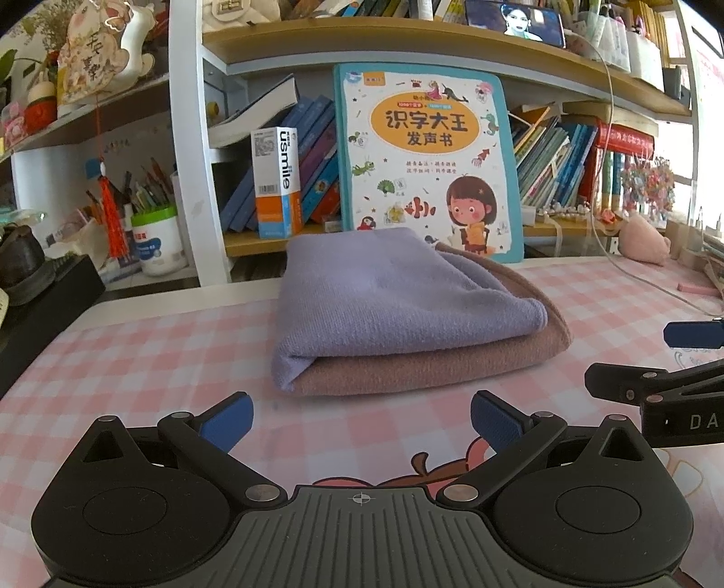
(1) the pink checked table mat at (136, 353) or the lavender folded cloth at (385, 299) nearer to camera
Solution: lavender folded cloth
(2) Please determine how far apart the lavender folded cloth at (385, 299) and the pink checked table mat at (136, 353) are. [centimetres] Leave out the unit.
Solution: 23.8
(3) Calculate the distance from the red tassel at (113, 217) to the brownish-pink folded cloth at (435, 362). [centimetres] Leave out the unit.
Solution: 45.8
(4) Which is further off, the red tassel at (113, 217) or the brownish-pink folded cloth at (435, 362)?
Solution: red tassel
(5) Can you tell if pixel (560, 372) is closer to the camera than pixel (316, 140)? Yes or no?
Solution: yes
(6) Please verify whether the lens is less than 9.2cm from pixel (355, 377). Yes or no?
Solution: no
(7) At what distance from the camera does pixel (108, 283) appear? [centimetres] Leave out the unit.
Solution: 44.2
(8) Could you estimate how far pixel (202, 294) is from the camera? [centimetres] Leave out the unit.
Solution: 38.0
